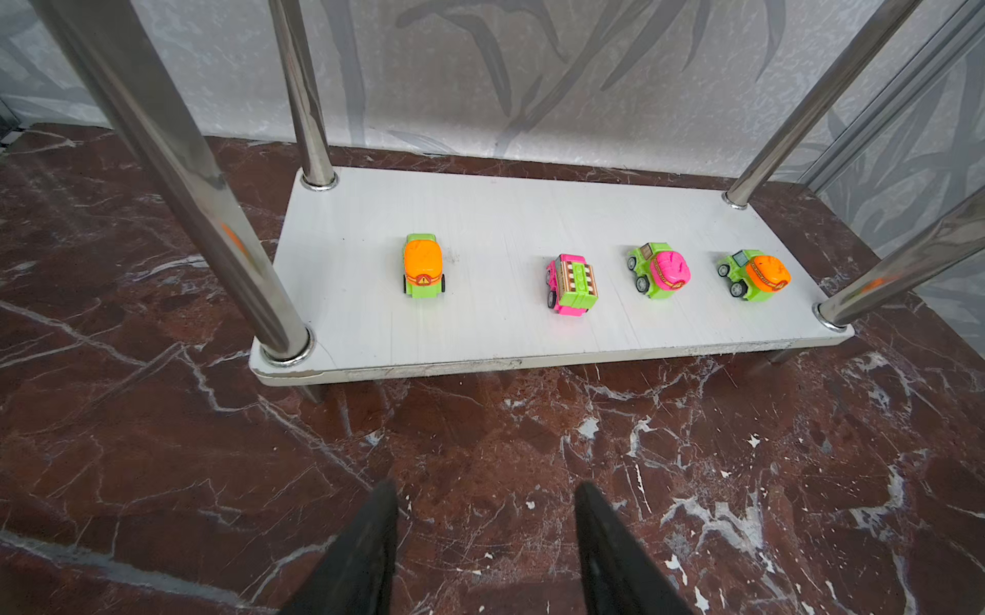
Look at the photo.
<question>Left or right: which way must the jaws travel to line up with the orange-and-green toy car near x=422, y=250?</question>
<answer>Left</answer>
<question>How far forward of the tool tip is the orange-and-green toy car near x=422, y=250, along the tool axis? A rough figure will do.</question>
<answer>Roughly 164 mm</answer>
<question>To point directly at the orange-and-green toy car near x=422, y=250, which way does the arm need to shift in the wrist camera view, upward or downward?</question>
<answer>Up</answer>
